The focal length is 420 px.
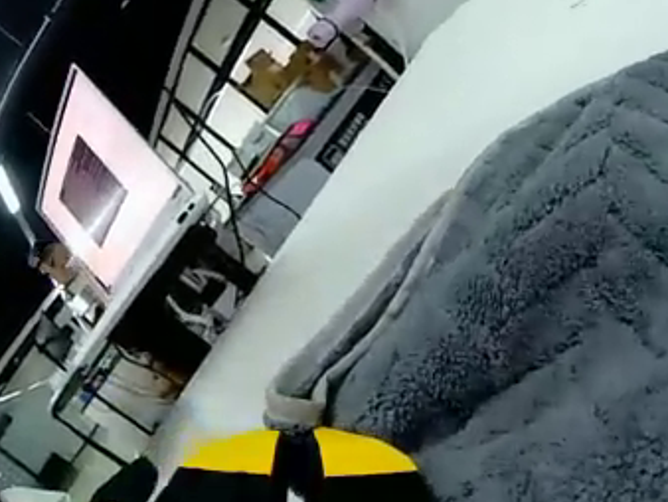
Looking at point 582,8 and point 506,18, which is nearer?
point 582,8

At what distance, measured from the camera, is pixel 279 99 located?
8.281 ft

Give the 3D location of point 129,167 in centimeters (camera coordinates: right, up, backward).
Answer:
(-24.7, 10.1, -45.5)

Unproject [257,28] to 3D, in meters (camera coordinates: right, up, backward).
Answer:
(-0.670, 2.039, -3.393)

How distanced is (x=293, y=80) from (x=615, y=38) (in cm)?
251.6

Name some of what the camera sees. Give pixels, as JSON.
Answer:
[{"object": "ribbed grey towel", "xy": [651, 293]}]

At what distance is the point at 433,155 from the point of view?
32.8 cm

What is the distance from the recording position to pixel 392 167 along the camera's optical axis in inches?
15.99

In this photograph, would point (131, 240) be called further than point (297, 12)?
No

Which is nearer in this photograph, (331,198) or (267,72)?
(331,198)

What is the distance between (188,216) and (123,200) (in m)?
0.136

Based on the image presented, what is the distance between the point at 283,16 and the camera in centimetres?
317.2

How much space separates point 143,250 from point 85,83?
0.236m

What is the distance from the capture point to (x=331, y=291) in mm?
312

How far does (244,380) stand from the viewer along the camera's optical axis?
32.7cm

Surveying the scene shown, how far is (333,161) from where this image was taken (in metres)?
2.097

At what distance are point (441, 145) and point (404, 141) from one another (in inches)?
4.41

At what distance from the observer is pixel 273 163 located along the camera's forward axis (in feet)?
7.417
